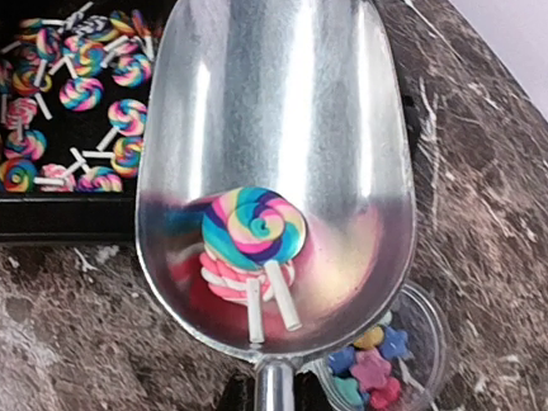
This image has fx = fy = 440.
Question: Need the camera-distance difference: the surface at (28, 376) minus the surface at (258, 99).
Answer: Roughly 102 mm farther from the camera.

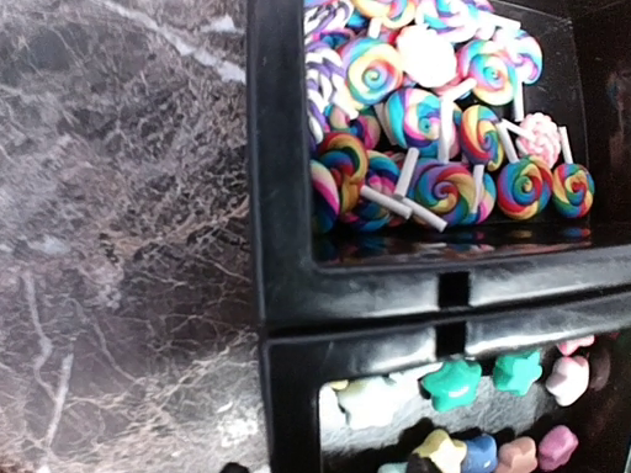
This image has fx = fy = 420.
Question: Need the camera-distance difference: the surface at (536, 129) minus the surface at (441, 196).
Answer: Roughly 21 mm farther from the camera.

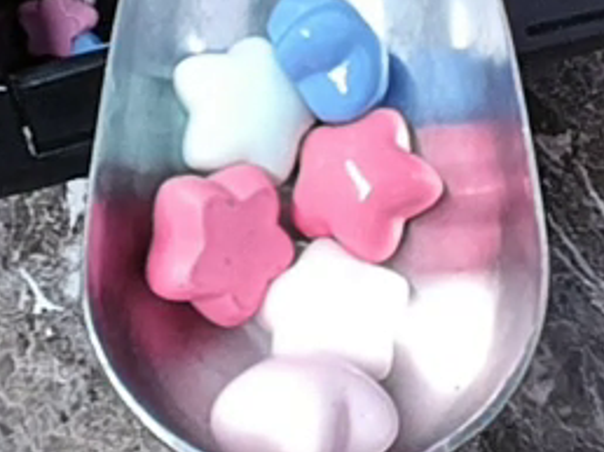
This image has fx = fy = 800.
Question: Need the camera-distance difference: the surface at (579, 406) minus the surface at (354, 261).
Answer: Roughly 118 mm farther from the camera.

